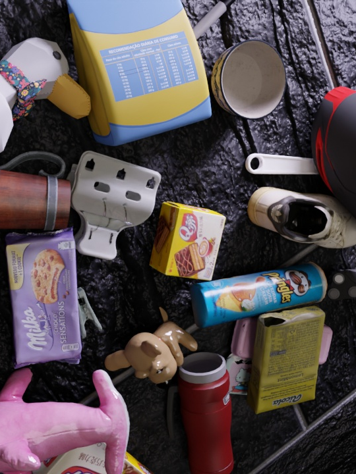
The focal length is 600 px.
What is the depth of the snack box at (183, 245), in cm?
92.8
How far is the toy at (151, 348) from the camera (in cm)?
93.2
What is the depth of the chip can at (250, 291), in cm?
99.7
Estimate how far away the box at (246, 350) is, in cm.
106.6
